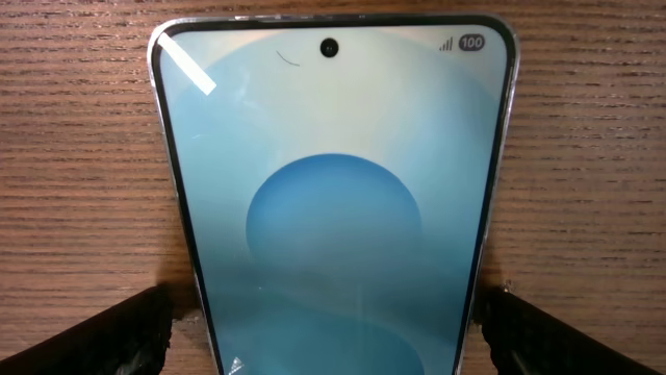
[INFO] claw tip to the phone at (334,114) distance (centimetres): 5
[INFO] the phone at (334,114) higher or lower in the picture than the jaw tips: higher
